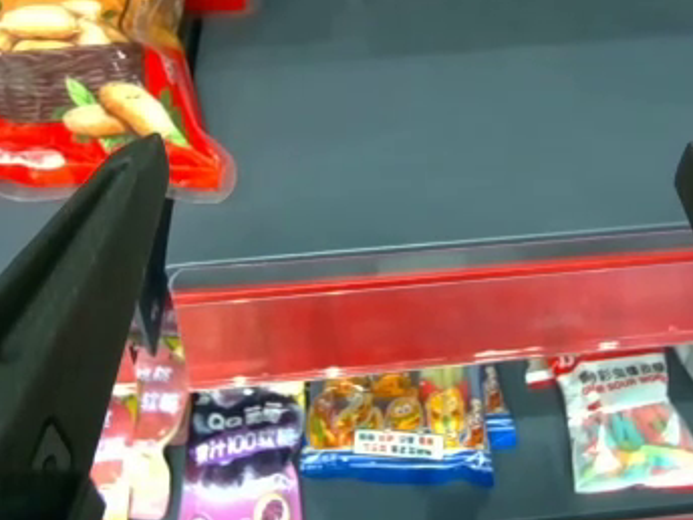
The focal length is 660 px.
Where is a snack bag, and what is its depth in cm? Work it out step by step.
Pixel: (393, 422)
Opposite edges: (309, 426), (484, 426)
Apparent size = 484 − 309 = 175 px
Actual size ≈ 14.6 cm
Depth = focal length × actual size / apparent size = 660 × 14.6 / 175 = 55.1 cm
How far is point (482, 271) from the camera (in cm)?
22.8
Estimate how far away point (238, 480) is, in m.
0.541
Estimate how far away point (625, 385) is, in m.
0.560
